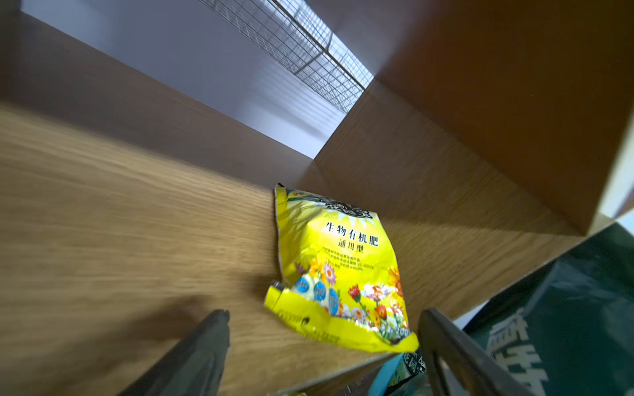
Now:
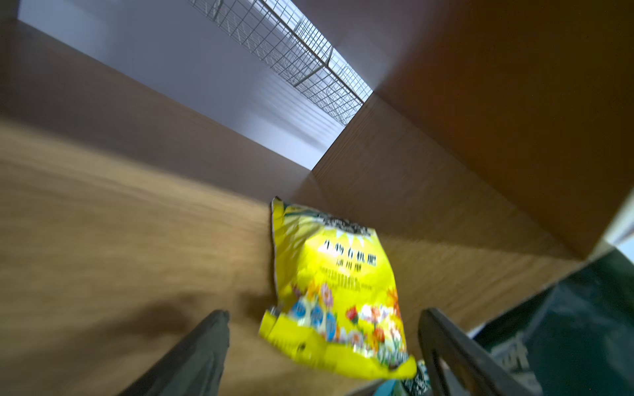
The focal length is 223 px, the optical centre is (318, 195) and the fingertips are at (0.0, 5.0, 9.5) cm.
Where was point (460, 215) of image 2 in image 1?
[462, 196]
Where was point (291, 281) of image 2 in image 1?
[294, 260]
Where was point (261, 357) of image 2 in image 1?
[266, 330]
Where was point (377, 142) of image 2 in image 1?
[379, 128]
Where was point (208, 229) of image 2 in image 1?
[213, 212]
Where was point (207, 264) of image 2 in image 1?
[213, 245]
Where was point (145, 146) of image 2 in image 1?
[149, 133]
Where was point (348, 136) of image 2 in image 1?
[349, 123]
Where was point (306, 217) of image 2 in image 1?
[308, 202]
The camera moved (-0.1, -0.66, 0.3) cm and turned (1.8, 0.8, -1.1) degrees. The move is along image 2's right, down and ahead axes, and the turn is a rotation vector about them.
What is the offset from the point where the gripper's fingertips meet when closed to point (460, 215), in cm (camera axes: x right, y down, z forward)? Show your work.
Same point in image 1: (462, 196)
Lens distortion: small
Without the rotation = (462, 196) rotated by (-1.8, -0.8, 1.1) degrees = (458, 206)
Parallax in y = 206 − 215 = -9 px, too small to triangulate
Depth ≈ 18.1 cm
Right of the camera = (x − centre x) × depth ÷ focal length = (460 − 318) × 18.1 ÷ 223 = 11.5 cm
Down from the camera = (y − centre y) × depth ÷ focal length = (215 − 195) × 18.1 ÷ 223 = 1.6 cm
Offset = (right, down, depth) − fingertips = (11.5, 1.6, 18.1) − (0.0, 5.0, 9.5) = (11.5, -3.4, 8.6) cm
Is that point where the fingertips would close? no
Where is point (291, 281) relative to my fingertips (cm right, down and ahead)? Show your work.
Same point in image 1: (294, 260)
Lens distortion: small, but non-square pixels can throw off triangulation
Depth ≈ 12.3 cm
Right of the camera ≈ -1.5 cm
Down from the camera ≈ 4.5 cm
Offset = (right, down, depth) − fingertips = (-1.5, 4.5, 12.3) − (0.0, 5.0, 9.5) = (-1.5, -0.5, 2.8) cm
Is that point where the fingertips would close? no
